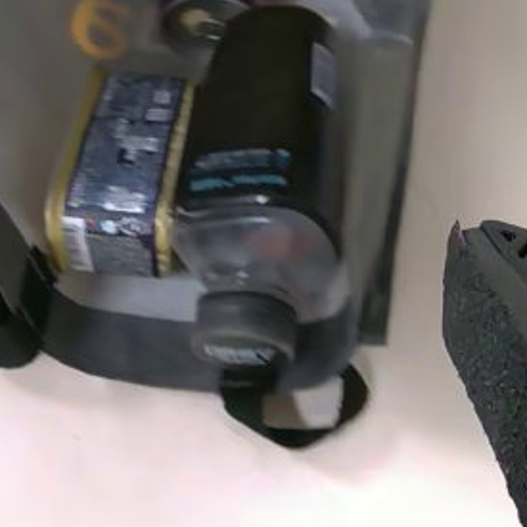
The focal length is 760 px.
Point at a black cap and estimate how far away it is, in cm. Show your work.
Position in the image: (246, 328)
Endpoints: (194, 330), (296, 330)
Apparent size = 296 - 194 = 102 px
Real size: about 3.8 cm
Depth = focal length * real size / apparent size = 760 * 3.8 / 102 = 28.3 cm
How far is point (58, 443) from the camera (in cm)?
32.1
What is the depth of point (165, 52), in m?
0.397
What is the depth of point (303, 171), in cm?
29.9
